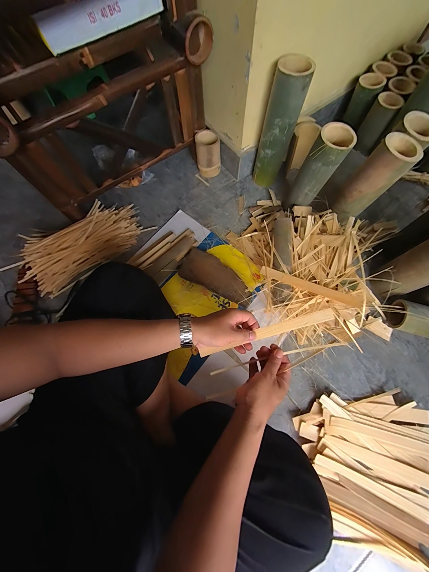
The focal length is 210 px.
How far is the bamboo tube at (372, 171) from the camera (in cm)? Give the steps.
Opposite edges: (414, 139), (338, 219)
True size ≈ 30.3 cm
Apparent size = √((414 - 338)² + (219 - 139)²) = 110 px
Distance from the camera = focal length × true size / apparent size = 210 × 30.3 / 110 = 57.8 cm
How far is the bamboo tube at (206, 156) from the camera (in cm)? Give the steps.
Opposite edges: (206, 128), (210, 178)
True size ≈ 18.2 cm
Apparent size = √((210 - 206)² + (178 - 128)²) = 50 px
Distance from the camera = focal length × true size / apparent size = 210 × 18.2 / 50 = 76.4 cm
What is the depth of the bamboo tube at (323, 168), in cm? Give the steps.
Opposite edges: (344, 123), (299, 206)
True size ≈ 27.8 cm
Apparent size = √((344 - 299)² + (206 - 123)²) = 94 px
Distance from the camera = focal length × true size / apparent size = 210 × 27.8 / 94 = 62.1 cm
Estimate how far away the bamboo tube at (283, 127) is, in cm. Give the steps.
Opposite edges: (300, 54), (258, 186)
True size ≈ 42.9 cm
Apparent size = √((300 - 258)² + (186 - 54)²) = 139 px
Distance from the camera = focal length × true size / apparent size = 210 × 42.9 / 139 = 64.8 cm
